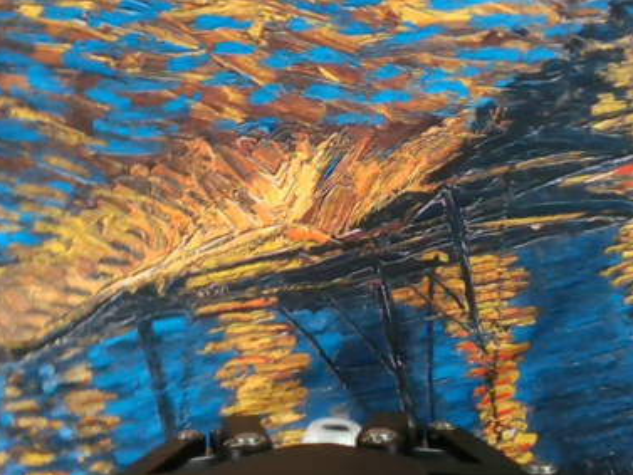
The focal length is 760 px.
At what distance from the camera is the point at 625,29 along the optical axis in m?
0.445

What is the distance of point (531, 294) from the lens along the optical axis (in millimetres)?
456

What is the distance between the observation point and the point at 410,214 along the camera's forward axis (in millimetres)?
453

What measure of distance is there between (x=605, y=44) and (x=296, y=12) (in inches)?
7.17

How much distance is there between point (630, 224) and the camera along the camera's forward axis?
45.4cm

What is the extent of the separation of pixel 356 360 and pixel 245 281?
0.083m

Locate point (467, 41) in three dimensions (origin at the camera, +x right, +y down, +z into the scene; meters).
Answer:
(0.089, -0.115, 0.444)

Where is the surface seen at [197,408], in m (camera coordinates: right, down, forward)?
(-0.072, 0.104, 0.462)

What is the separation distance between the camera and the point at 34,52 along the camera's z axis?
444 millimetres

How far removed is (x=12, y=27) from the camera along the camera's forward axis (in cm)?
44.2

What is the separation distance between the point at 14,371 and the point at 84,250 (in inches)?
3.36

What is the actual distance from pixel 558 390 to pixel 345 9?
0.859 feet

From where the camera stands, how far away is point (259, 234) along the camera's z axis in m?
0.454

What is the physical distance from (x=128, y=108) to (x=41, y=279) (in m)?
0.115

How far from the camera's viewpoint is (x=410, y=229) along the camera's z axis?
1.490 feet

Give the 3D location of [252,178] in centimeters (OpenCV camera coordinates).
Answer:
(-3.8, -3.5, 45.1)

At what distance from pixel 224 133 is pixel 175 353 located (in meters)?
0.136

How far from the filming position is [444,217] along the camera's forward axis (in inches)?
17.87
